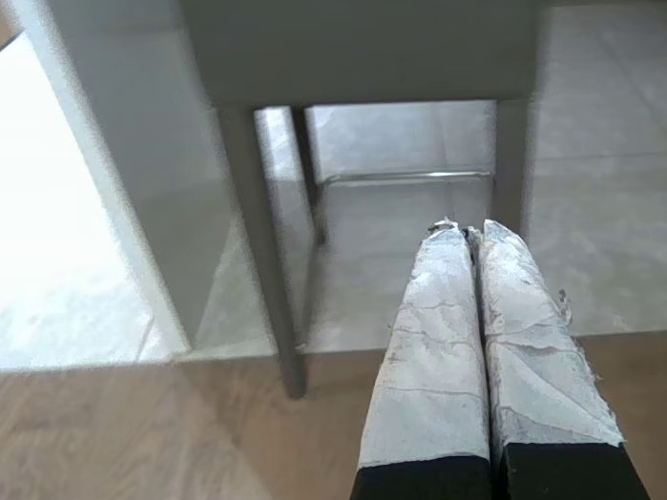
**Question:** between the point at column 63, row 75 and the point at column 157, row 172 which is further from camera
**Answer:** point at column 157, row 172

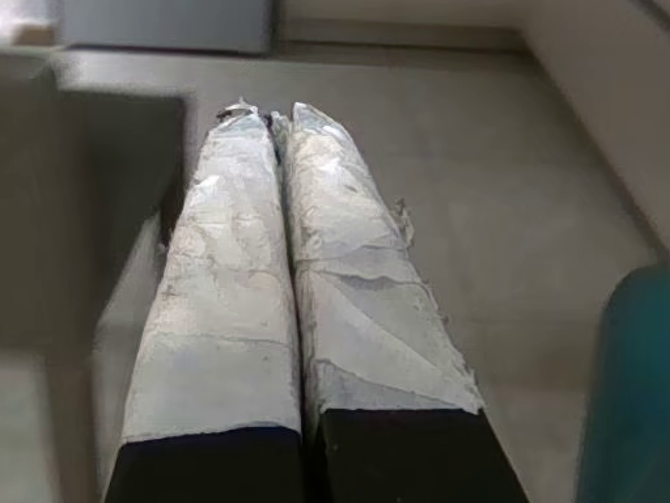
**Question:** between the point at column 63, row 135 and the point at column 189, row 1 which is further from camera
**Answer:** point at column 189, row 1

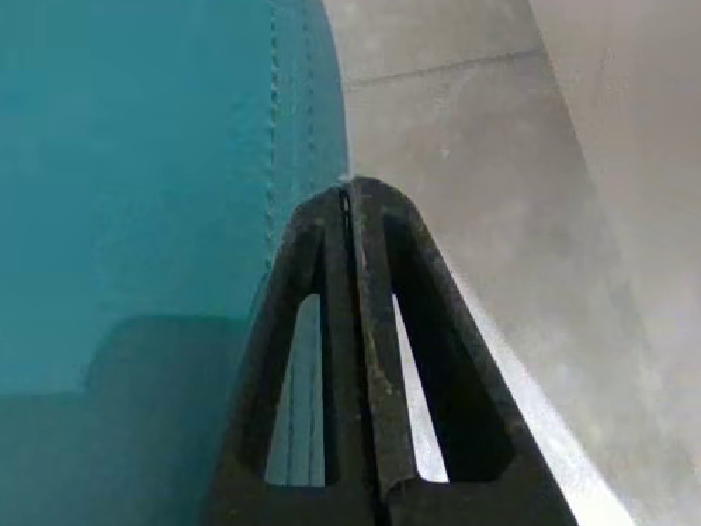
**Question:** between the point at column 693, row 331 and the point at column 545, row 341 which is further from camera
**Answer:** point at column 545, row 341

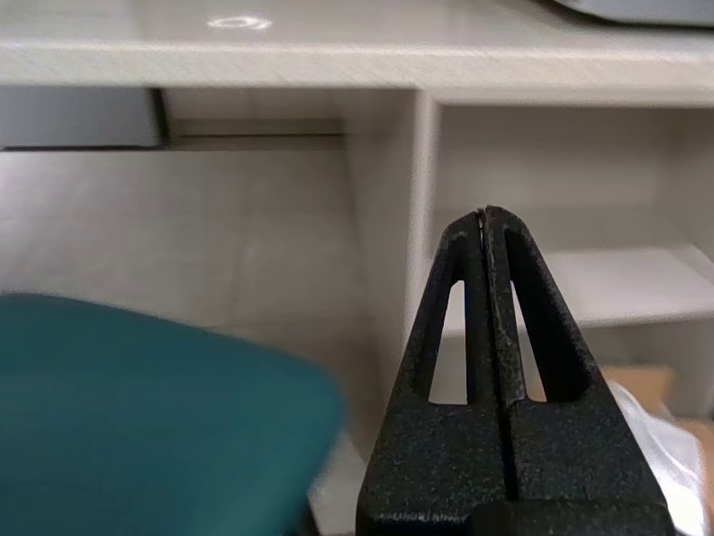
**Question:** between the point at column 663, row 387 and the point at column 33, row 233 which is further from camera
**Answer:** point at column 33, row 233

